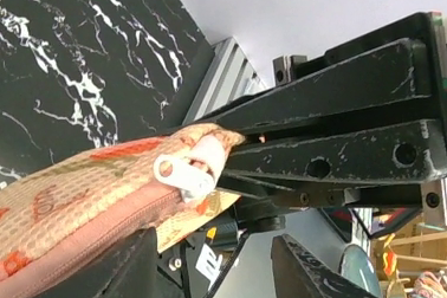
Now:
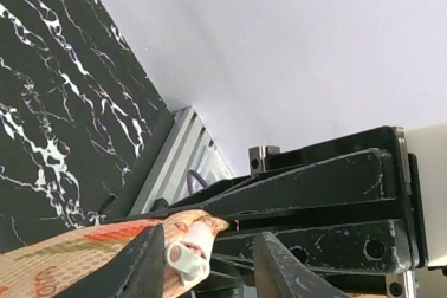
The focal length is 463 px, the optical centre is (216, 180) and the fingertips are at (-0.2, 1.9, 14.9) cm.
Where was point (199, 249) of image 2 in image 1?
[206, 164]
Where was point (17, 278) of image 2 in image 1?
[19, 199]
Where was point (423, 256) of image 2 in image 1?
out of view
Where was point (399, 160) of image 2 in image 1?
[434, 50]
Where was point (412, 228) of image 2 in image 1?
out of view
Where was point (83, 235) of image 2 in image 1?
[89, 156]
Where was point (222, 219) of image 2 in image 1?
[237, 132]
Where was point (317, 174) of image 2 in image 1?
[339, 75]
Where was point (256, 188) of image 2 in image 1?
[272, 97]
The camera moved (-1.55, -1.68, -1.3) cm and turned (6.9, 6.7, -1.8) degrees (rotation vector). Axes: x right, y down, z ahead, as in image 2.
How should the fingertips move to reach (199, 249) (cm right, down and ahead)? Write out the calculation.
Match in image 1: (206, 164)
Lens distortion: small
With the camera's turn undone = (206, 164) rotated by (-6.9, -6.7, 1.8) degrees = (151, 219)
Parallax in x = 151 - 199 = -48 px
Pixels from centre = 151 - 216 = -65 px
Depth = (focal length * move right - pixels from centre * move ahead) / parallax = (463 * (-1.55) - (-65) * (-1.3)) / (-48) = (-717.65 - 84.5) / (-48) = -802.15 / (-48) = 16.7 cm
Right of the camera = (x - centre x) * depth / focal length = (199 - 216) * 16.7 / 463 = -0.6 cm
Down from the camera = (y - centre y) * depth / focal length = (249 - 180) * 16.7 / 463 = 2.5 cm
From the fingertips = (right, down, depth) - fingertips = (-0.6, 2.5, 16.7) - (-0.2, 1.9, 14.9) = (-0.4, 0.6, 1.8) cm
Would the fingertips close on that exact spot? maybe
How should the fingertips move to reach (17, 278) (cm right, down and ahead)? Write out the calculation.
Match in image 1: (19, 199)
Lens distortion: small
With the camera's turn undone = (19, 199) rotated by (-6.9, -6.7, 1.8) degrees = (-53, 251)
Parallax in x = -53 - 17 = -70 px
Pixels from centre = -53 - 216 = -269 px
Depth = (focal length * move right - pixels from centre * move ahead) / parallax = (463 * (-1.55) - (-269) * (-1.3)) / (-70) = (-717.65 - 349.7) / (-70) = -1067.35 / (-70) = 15.2 cm
Right of the camera = (x - centre x) * depth / focal length = (17 - 216) * 15.2 / 463 = -6.5 cm
Down from the camera = (y - centre y) * depth / focal length = (278 - 180) * 15.2 / 463 = 3.2 cm
From the fingertips = (right, down, depth) - fingertips = (-6.5, 3.2, 15.2) - (-0.2, 1.9, 14.9) = (-6.3, 1.3, 0.3) cm
Would the fingertips close on that exact spot? no
